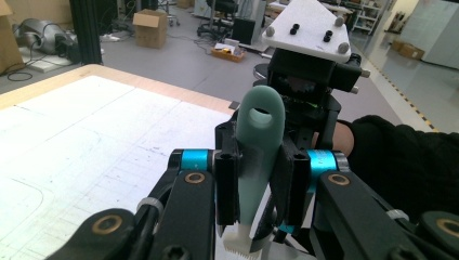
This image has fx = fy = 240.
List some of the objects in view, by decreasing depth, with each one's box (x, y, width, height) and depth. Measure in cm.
cardboard box: [399, 43, 25, 17], 422.1 cm
black computer tower: [232, 18, 23, 26], 329.6 cm
cardboard box: [211, 48, 34, 15], 286.3 cm
cardboard box: [133, 10, 35, 39], 265.2 cm

